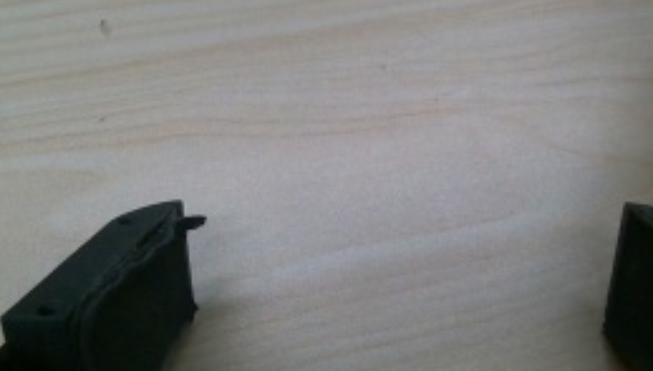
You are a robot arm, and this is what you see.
Prompt: depth of the spot at pixel (508, 331)
Response: about 9.9 centimeters

Prompt: Find the distance between the spot at pixel (175, 21) and the camera.
Response: about 14.4 centimeters

Prompt: Where along the depth axis is the spot at pixel (92, 344), counting from the camera?
Response: about 6.6 centimeters

Prompt: Can you tell how far the spot at pixel (210, 357) is from the camera?
Response: about 10.0 centimeters

Prompt: Range to the spot at pixel (318, 273)?
Response: about 10.7 centimeters

Prompt: Give me the depth of the spot at pixel (601, 142).
Response: about 11.9 centimeters

Prompt: 20 centimeters: is the spot at pixel (11, 296) farther than that from the camera?
Response: no

Prompt: If you stretched a string from the spot at pixel (210, 357) straight to the spot at pixel (175, 21), how long would it be?
Response: about 8.8 centimeters

